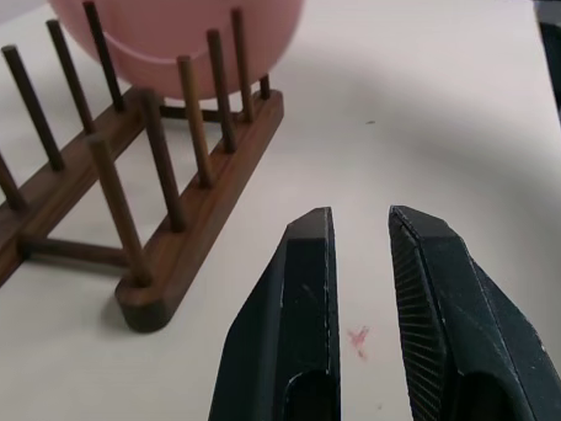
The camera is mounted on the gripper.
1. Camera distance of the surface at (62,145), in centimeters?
36.1 centimeters.
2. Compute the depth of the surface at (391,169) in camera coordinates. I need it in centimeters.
31.9 centimeters.
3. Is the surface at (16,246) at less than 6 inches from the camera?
Nope.
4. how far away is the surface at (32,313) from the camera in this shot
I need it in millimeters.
246 millimeters.
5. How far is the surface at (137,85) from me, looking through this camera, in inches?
14.2 inches.
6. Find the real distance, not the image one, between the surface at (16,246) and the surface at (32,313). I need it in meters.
0.043 meters.
